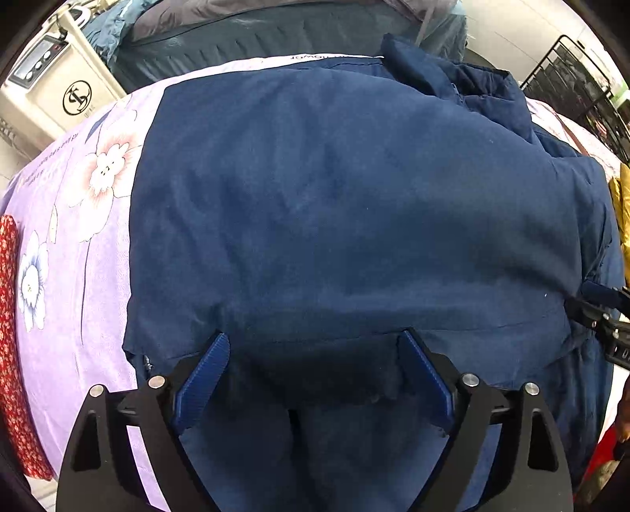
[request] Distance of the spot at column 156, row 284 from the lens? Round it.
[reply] approximately 11 cm
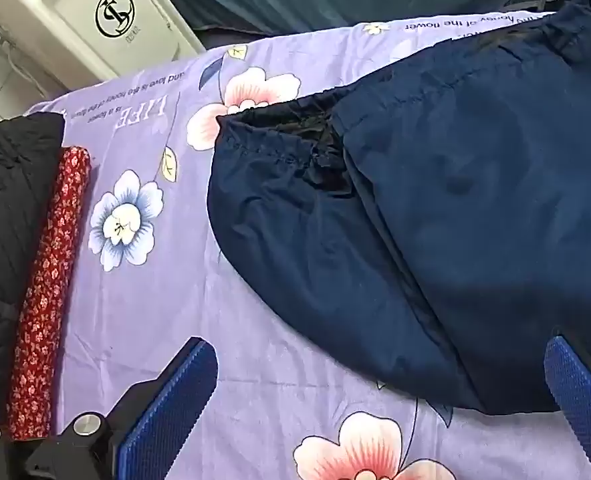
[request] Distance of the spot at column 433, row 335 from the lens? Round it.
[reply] approximately 30 cm
